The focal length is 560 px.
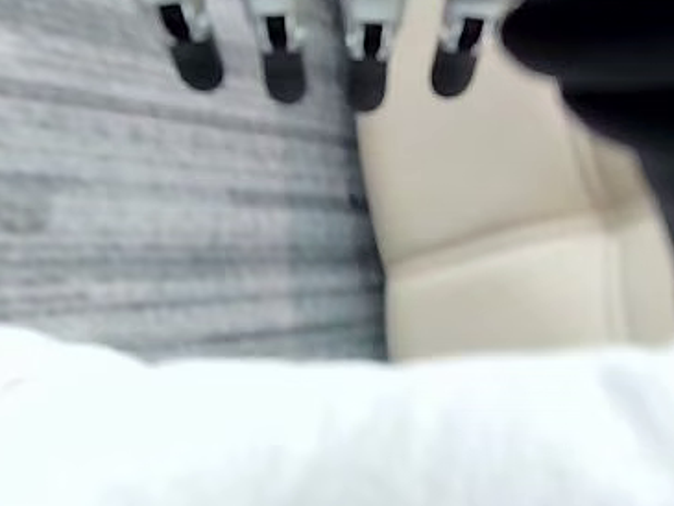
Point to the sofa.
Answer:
(492, 200)

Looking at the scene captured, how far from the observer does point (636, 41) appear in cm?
4.8

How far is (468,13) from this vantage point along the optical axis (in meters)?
0.122

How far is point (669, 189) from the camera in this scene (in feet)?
0.193

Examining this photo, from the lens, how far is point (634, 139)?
0.184 ft
